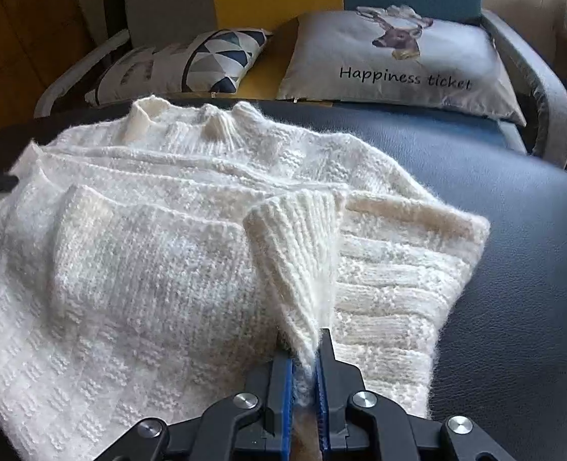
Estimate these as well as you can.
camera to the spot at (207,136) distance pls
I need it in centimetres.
25.5 cm.

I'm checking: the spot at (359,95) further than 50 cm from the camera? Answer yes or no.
Yes.

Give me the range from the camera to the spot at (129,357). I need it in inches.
5.7 in.

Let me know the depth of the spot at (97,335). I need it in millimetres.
154 mm.

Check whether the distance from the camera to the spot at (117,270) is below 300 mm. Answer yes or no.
Yes.

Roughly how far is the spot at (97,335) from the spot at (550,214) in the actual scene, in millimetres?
342 mm.

